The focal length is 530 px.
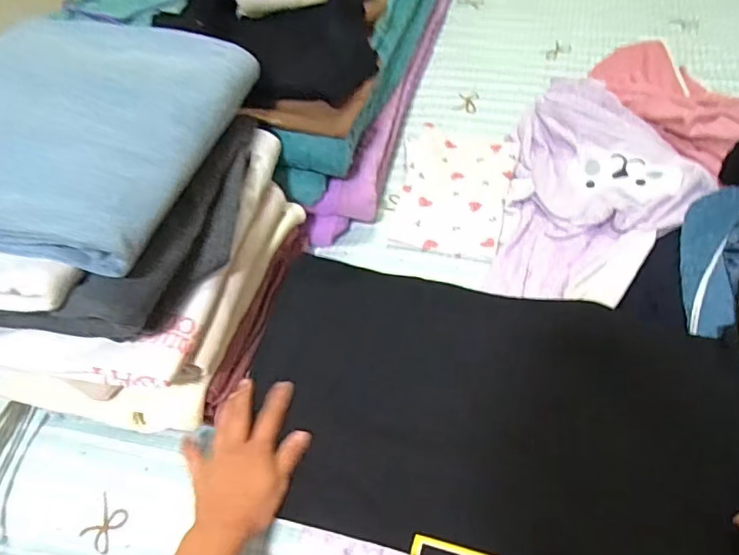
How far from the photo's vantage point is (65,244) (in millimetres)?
437

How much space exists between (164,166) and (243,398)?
0.249 meters

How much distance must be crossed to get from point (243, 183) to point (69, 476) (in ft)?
1.295

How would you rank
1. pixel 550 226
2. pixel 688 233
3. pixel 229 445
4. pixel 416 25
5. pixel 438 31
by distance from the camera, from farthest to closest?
pixel 438 31, pixel 416 25, pixel 550 226, pixel 688 233, pixel 229 445

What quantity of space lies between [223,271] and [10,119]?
219 millimetres

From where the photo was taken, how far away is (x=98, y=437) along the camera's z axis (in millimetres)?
653

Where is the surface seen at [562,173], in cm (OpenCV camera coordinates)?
(28.1, -15.0, 75.4)

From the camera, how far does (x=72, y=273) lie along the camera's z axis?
1.478 feet

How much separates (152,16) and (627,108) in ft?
2.402

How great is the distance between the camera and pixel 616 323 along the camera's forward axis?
605 mm

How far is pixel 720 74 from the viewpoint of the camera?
36.61 inches

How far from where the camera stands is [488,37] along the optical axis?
1084mm

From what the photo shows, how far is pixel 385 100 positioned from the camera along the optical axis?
2.716ft

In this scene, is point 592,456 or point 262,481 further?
point 592,456

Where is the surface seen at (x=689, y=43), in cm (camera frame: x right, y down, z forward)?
(62.7, -45.7, 100.6)

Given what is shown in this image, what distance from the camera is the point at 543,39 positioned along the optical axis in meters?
1.046

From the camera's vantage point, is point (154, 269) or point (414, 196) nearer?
point (154, 269)

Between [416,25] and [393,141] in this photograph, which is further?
[416,25]

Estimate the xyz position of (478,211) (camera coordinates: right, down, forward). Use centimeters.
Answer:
(15.7, -9.3, 74.8)

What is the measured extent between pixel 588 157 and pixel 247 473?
0.607m

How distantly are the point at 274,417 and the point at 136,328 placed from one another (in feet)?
0.534

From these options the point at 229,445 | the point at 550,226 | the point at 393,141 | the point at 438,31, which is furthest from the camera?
the point at 438,31

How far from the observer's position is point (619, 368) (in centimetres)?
59.3
